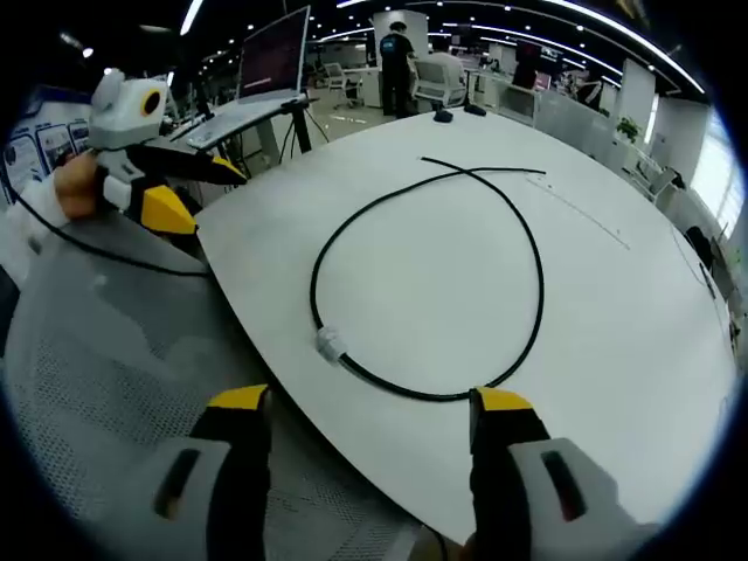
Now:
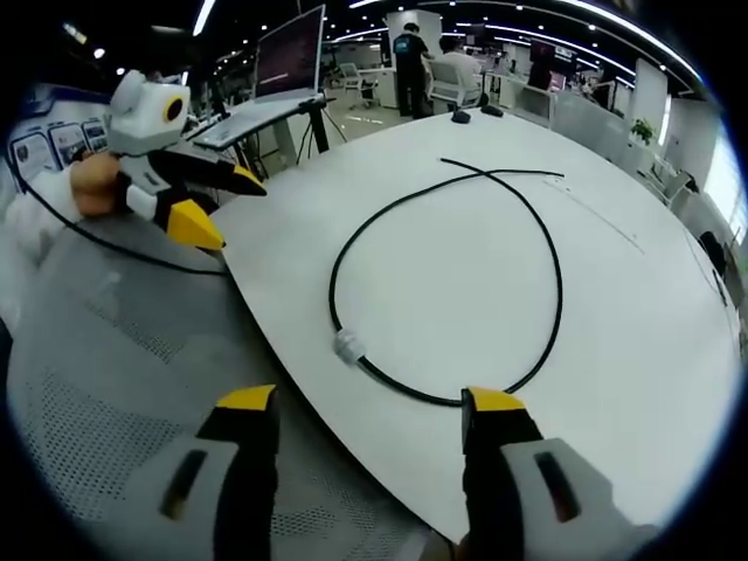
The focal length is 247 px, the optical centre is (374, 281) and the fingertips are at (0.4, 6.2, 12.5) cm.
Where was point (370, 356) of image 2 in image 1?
[351, 353]
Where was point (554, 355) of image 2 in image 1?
[536, 351]
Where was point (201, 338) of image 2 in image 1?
[186, 339]
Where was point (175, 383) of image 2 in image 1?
[163, 385]
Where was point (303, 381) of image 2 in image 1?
[286, 380]
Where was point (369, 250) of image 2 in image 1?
[351, 249]
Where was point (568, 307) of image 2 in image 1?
[550, 303]
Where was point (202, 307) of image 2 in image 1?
[186, 309]
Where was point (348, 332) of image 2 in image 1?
[330, 330]
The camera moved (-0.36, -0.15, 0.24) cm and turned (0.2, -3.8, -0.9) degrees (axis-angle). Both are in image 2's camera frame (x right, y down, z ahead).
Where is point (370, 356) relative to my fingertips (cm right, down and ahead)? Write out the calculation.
Same point in image 1: (351, 353)
Lens distortion: small
Without the rotation = (351, 353) rotated by (-0.2, 3.8, 0.9) degrees = (366, 353)
Disparity in x = 366 − 370 = -4 px, too small to triangulate
Depth by eye ≈ 22.7 cm
Right of the camera ≈ -0.4 cm
Down from the camera ≈ 7.2 cm
From the fingertips = (right, down, depth) − fingertips = (-0.4, 7.2, 22.7) − (0.4, 6.2, 12.5) = (-0.8, 1.0, 10.2) cm
Would closing now pinch that exact spot? no
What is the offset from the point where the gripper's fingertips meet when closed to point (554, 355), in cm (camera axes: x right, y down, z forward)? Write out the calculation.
Same point in image 1: (536, 351)
Lens distortion: too large to triangulate
Depth by eye ≈ 19.8 cm
Right of the camera ≈ 18.9 cm
Down from the camera ≈ 7.8 cm
From the fingertips = (right, down, depth) − fingertips = (18.9, 7.8, 19.8) − (0.4, 6.2, 12.5) = (18.5, 1.6, 7.3) cm
Would closing now pinch that exact spot? no
